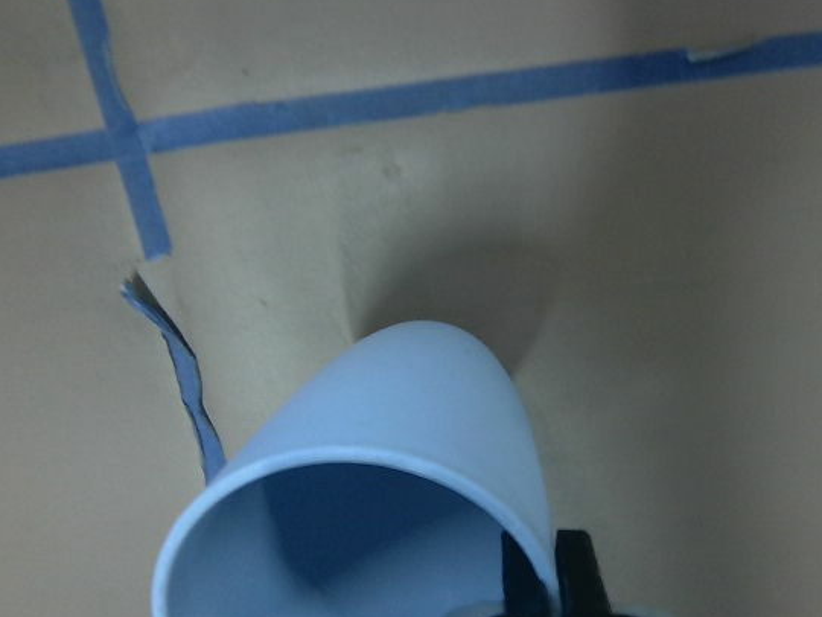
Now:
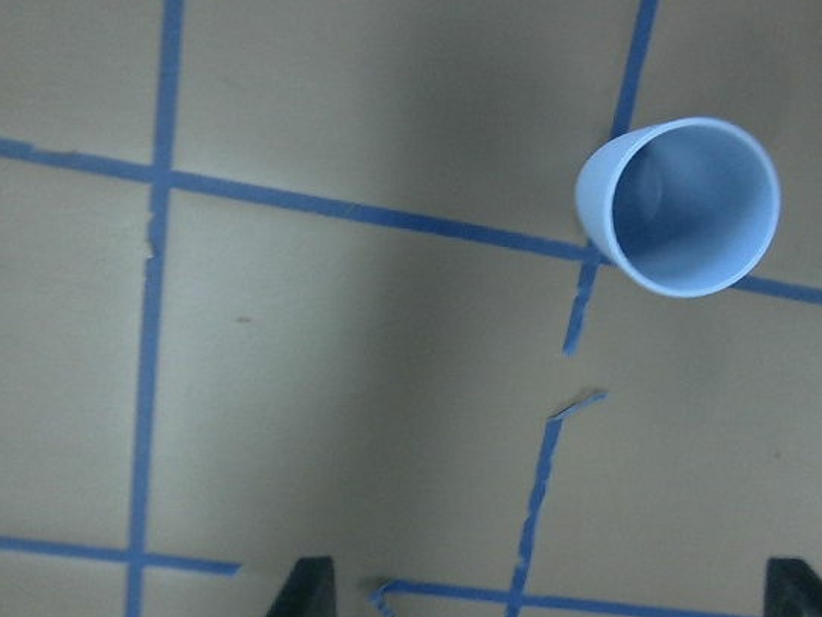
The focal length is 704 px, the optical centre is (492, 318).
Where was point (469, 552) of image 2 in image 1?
out of view
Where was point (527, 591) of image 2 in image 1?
out of view
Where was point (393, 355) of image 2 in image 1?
out of view
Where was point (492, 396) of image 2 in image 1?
out of view
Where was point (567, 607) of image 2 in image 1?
out of view
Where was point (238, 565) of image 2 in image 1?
out of view
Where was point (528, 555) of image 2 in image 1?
out of view
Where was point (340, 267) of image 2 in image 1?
out of view
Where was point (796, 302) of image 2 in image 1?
out of view
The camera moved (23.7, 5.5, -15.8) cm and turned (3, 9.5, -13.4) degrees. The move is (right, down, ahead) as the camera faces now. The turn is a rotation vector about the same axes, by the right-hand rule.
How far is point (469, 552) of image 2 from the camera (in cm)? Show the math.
Match in image 1: out of view, so can't triangulate
Depth by eye ≈ 48.3 cm
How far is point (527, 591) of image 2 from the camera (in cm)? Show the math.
Match in image 1: out of view, so can't triangulate
Depth by eye ≈ 49.5 cm
